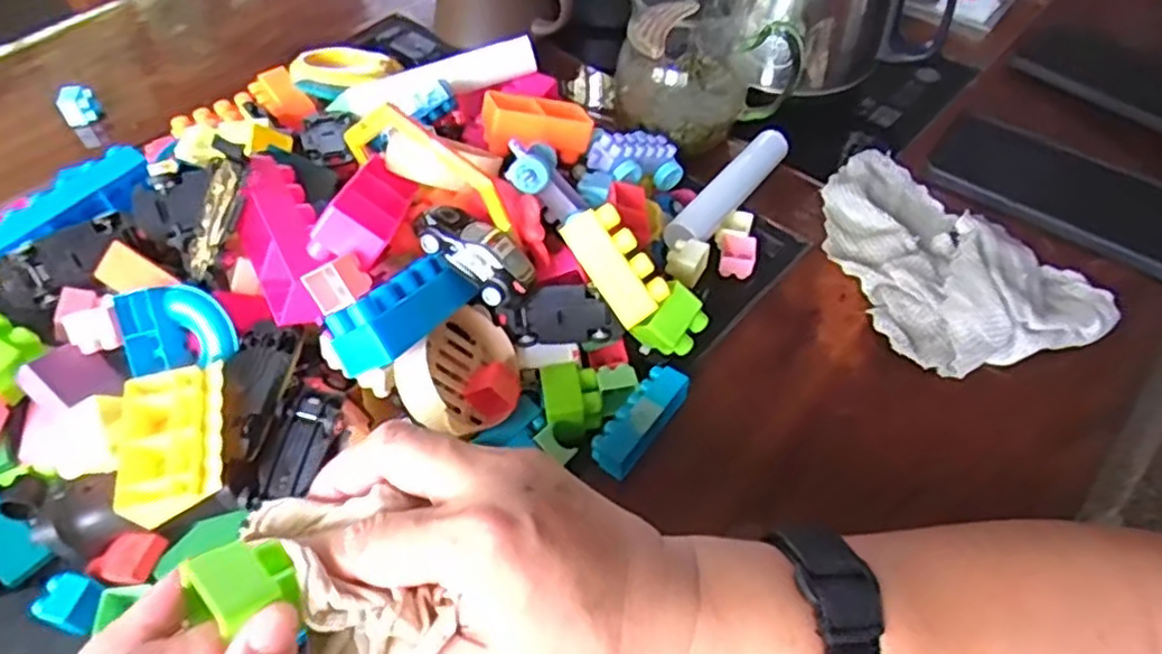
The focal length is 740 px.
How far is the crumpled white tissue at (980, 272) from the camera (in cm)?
44.4
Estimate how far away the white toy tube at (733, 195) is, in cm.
47.5
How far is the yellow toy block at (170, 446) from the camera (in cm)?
31.2
